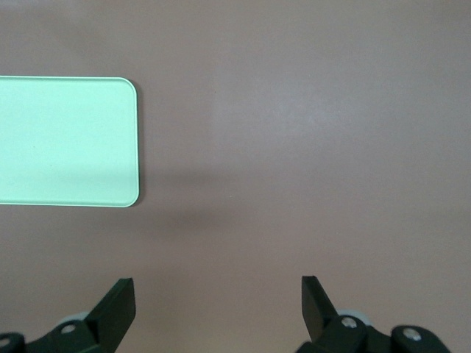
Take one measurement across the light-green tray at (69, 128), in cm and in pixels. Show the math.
Real size ~ 26.8 cm
Opposite edges: (69, 77), (69, 205)
Size in the image = 205 - 77 = 128 px
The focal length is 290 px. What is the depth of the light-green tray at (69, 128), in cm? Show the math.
Depth = focal length * real size / size in the image = 290 * 26.8 / 128 = 60.7 cm
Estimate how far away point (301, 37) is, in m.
0.551
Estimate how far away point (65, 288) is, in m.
0.643
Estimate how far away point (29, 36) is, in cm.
56.7
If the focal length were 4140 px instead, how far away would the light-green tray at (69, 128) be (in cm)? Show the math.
Depth = focal length * real size / size in the image = 4140 * 26.8 / 128 = 866.8 cm
